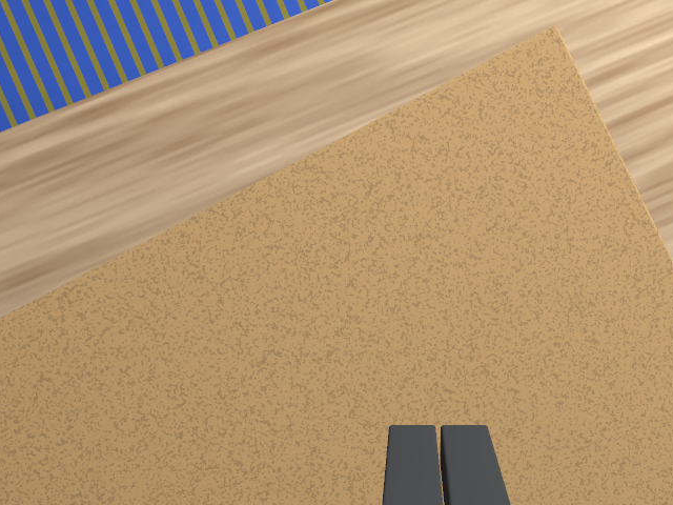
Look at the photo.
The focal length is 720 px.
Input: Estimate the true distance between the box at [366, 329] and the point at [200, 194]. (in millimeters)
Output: about 77 mm
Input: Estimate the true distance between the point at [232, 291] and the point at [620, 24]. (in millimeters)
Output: about 157 mm
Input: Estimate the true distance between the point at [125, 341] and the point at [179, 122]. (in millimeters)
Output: about 77 mm
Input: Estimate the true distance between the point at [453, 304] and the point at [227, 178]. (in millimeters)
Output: about 86 mm
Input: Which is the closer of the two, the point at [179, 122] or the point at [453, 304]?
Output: the point at [453, 304]
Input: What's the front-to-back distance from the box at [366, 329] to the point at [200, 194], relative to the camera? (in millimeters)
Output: about 41 mm
